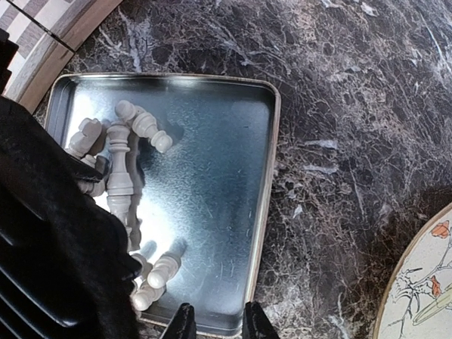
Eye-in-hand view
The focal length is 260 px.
Which way is the painted plate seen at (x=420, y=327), left or right of the gripper jaws?
=> From what I can see, right.
What lateral and vertical jog brings the TCP onto the line toward the metal tray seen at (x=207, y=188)?
=> Slide 0.8 cm left and 1.2 cm up.
What is the projected distance from the fingertips to the metal tray along the approach direction?
=> Around 8.6 cm to go.
What forward distance along the tool axis separates the fingertips from the painted plate?
=> Still 1.5 cm.
